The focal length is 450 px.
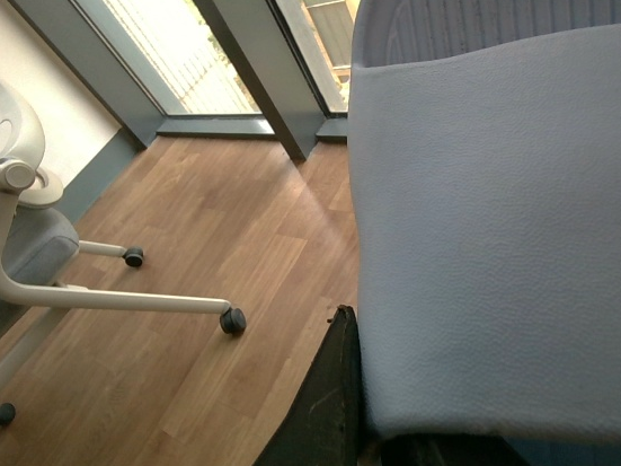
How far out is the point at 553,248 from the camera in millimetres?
63

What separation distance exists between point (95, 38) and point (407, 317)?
172.7 cm

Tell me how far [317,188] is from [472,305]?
1.114m

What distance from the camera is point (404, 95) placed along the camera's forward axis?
8.7 centimetres

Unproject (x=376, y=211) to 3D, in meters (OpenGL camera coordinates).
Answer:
(0.012, 0.004, -0.082)

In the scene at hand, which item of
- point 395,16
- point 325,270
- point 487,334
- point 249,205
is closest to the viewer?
point 487,334

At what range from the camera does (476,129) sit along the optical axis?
75mm

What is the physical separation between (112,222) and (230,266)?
614 millimetres

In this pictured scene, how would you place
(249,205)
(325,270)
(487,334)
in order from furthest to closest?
(249,205), (325,270), (487,334)

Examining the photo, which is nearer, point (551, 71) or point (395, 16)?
point (551, 71)

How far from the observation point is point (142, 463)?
88.0cm

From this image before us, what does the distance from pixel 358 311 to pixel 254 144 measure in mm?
1430

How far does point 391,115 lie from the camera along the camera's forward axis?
0.087 metres

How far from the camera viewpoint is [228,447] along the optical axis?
822mm

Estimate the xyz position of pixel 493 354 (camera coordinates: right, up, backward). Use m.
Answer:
(0.025, -0.017, -0.062)

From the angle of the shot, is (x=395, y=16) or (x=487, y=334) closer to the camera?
(x=487, y=334)

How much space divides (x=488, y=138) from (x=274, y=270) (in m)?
0.992

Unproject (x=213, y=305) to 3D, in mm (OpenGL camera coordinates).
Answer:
(-200, -149, -938)

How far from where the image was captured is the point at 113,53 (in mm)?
1543

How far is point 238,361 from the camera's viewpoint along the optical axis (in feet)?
3.068

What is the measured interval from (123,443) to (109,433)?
0.174 feet

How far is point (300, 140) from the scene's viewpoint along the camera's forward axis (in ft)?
4.348
